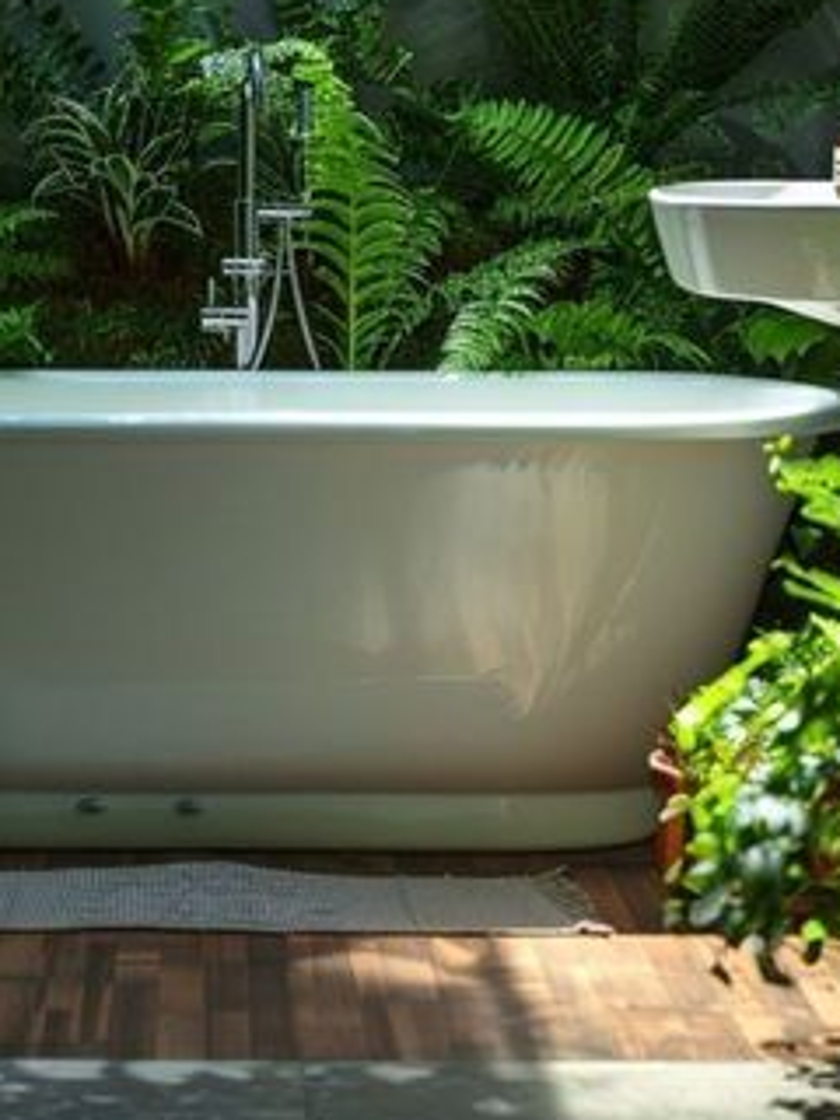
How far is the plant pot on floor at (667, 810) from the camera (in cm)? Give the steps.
Edge pixels: (665, 742), (673, 874)
Physical size ≈ 18.4 cm
Size in the image = sqrt((673 - 665)^2 + (874 - 742)^2) = 132 px
Focal length ≈ 3540 px
Depth = focal length * physical size / size in the image = 3540 * 18.4 / 132 = 493.5 cm
